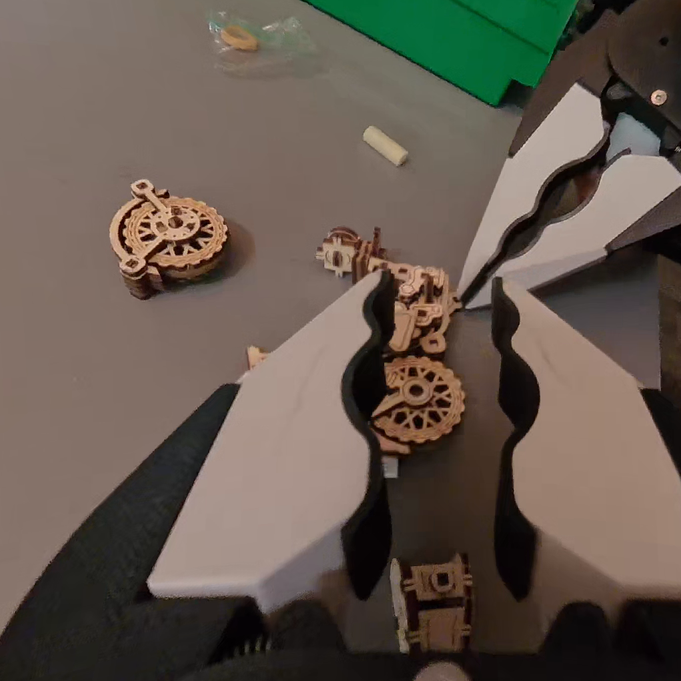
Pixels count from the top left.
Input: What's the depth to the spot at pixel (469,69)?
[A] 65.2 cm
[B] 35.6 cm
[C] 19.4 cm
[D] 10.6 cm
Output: B
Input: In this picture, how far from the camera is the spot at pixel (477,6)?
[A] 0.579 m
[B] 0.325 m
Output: B
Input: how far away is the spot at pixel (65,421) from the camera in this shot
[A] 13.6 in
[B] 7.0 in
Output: B
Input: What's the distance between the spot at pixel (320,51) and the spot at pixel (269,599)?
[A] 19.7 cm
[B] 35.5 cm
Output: B
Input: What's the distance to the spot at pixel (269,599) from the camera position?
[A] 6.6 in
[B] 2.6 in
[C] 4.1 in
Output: B
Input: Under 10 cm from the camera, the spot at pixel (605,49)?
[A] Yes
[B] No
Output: B
